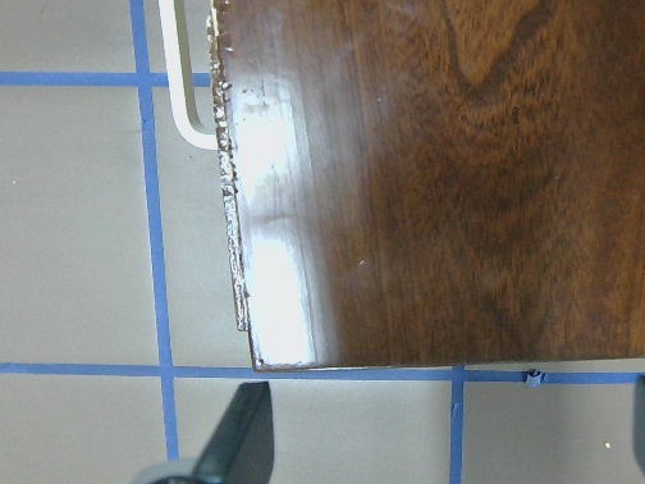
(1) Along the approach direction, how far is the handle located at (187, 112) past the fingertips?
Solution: ~0.14 meters
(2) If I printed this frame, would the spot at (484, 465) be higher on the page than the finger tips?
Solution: no
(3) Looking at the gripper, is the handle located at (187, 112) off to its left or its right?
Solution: left
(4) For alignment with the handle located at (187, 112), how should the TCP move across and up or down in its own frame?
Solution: 0.12 meters to the left and 0.08 meters up
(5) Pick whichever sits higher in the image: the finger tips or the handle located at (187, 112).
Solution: the handle located at (187, 112)
